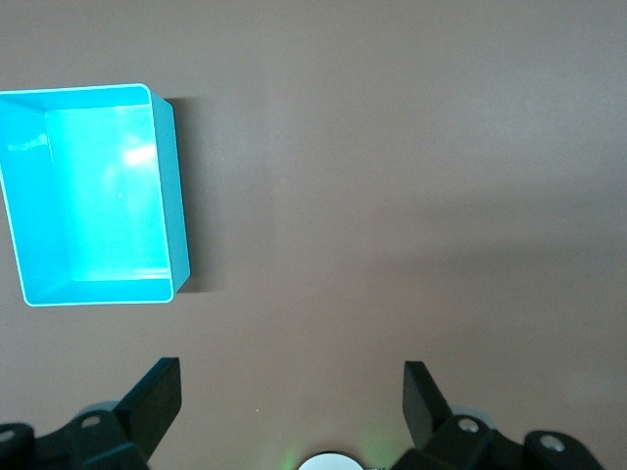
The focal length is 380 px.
Quick one: depth of the bin @ 174,186? 616mm
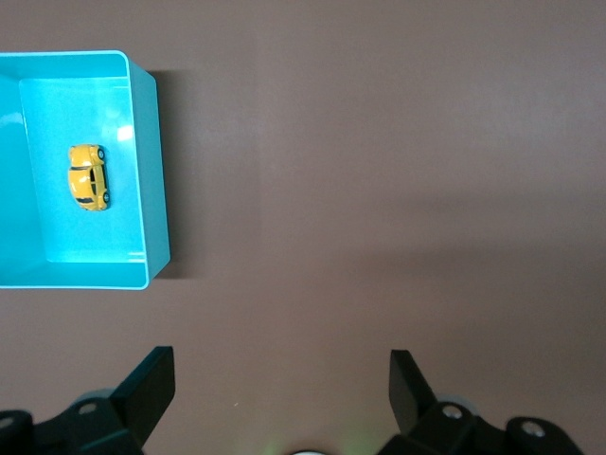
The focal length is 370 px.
Quick one: depth of pixel 308,159? 574mm
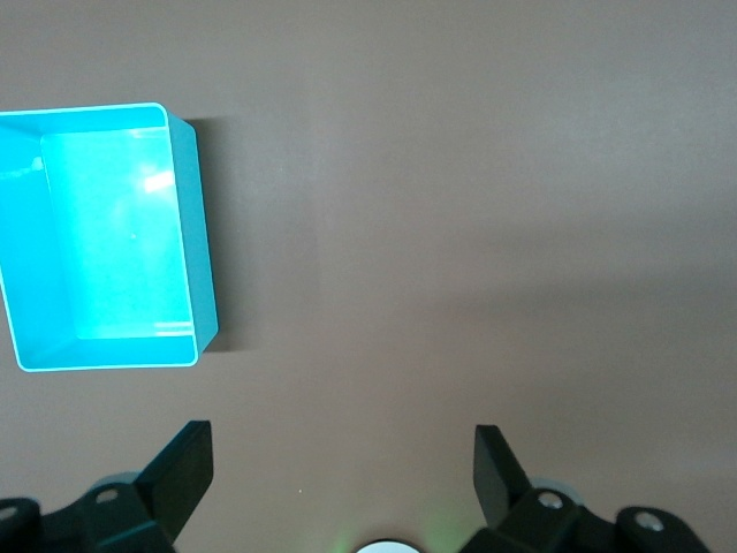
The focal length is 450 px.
Quick one: depth of pixel 293,326? 659mm
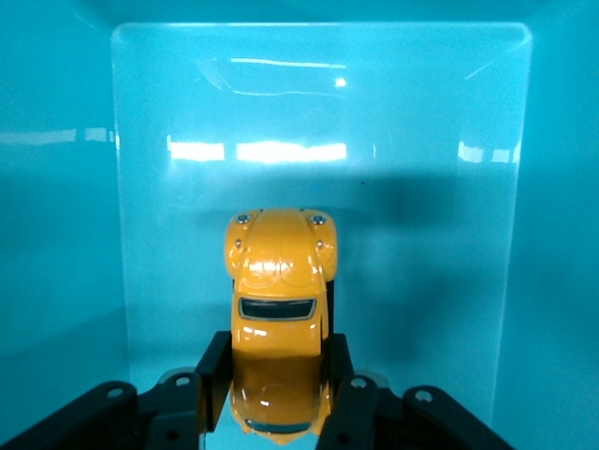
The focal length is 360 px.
Quick one: depth of the teal bin @ 75,244? 174mm
